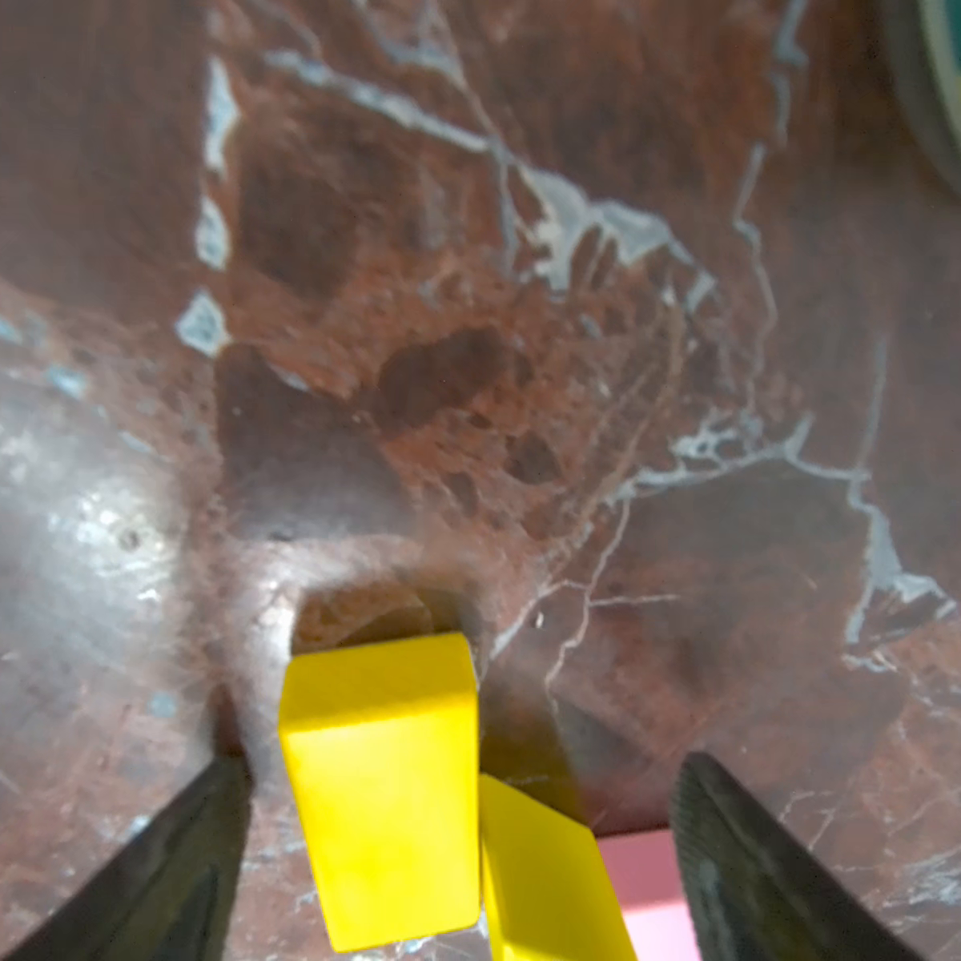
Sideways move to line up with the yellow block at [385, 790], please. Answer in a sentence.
Lining my fingers up with the yellow block at [385, 790] takes a sideways move of 12 millimetres to the left.
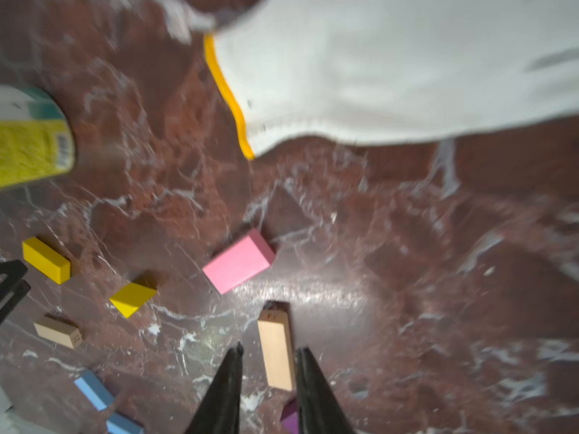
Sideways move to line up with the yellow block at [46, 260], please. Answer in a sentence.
Lining my fingers up with the yellow block at [46, 260] takes a sideways move of 271 millimetres to the left.
